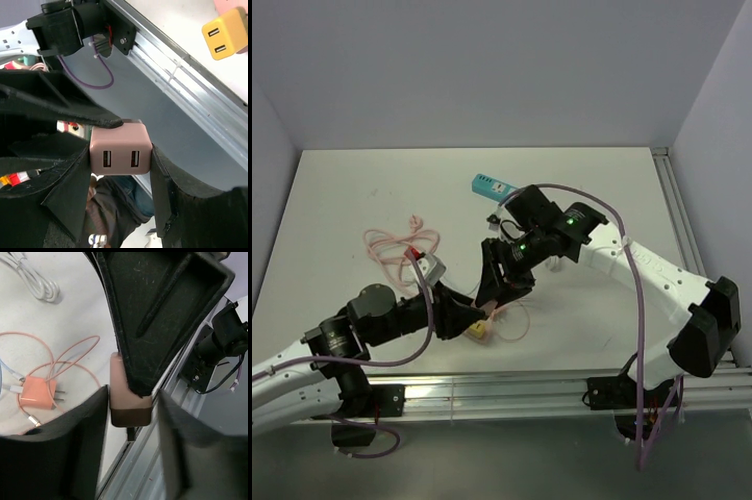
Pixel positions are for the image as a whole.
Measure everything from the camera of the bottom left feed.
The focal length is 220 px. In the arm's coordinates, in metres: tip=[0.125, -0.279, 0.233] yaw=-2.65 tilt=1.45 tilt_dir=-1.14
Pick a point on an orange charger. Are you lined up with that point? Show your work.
Orange charger: pixel (38, 393)
Spot straight below the gripper: (133, 392)
Gap right in the image ≈ -0.064 m
Gap up in the image ≈ 0.067 m
Image right, in the arm's axes = (cos(yaw), sin(yaw)) = (cos(-2.65), sin(-2.65)) = (-0.882, -0.472)
Image up, in the arm's axes = (-sin(yaw), cos(yaw)) = (0.472, -0.882)
Move = gap right · image right + gap up · image up = -0.064 · (-0.882, -0.472) + 0.067 · (0.472, -0.882) = (0.088, -0.029) m
New position = tip + move = (0.125, -0.279) + (0.088, -0.029) = (0.213, -0.308) m
Distance to move = √(0.088² + (-0.029)²) = 0.093 m
Lined up (within 0.02 m)? 0.093 ≥ 0.02, so no
